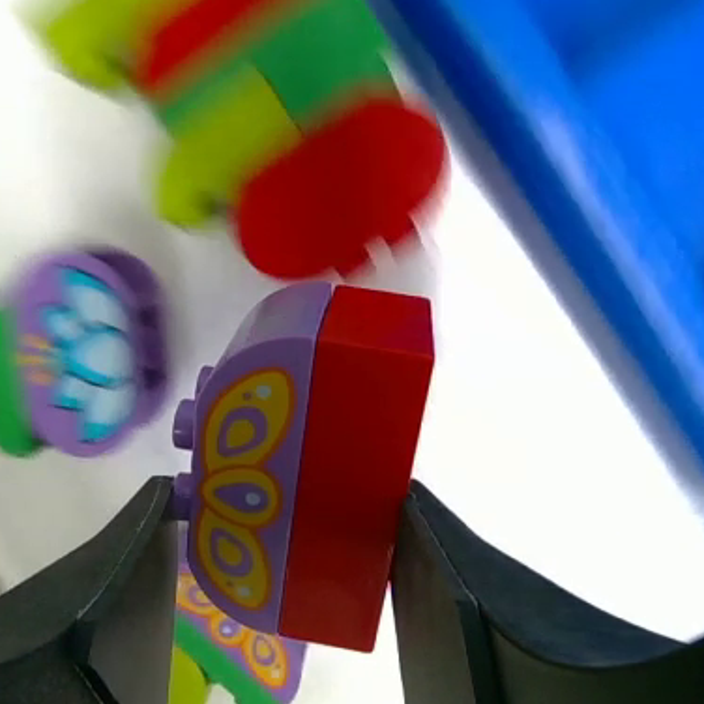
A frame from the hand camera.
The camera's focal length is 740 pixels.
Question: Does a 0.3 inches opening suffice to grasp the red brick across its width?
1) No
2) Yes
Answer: 1) No

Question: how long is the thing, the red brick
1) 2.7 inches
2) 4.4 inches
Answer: 1) 2.7 inches

